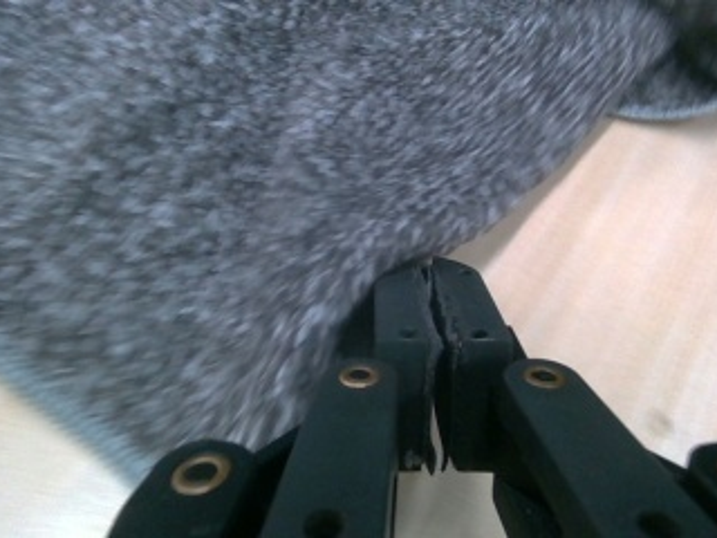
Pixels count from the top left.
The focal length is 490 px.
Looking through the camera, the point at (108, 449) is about 9 centimetres away.
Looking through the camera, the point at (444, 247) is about 11 centimetres away.
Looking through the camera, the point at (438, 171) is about 12 centimetres away.
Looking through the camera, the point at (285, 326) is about 9 centimetres away.
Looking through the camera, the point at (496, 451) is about 8 centimetres away.
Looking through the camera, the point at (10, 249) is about 10 centimetres away.
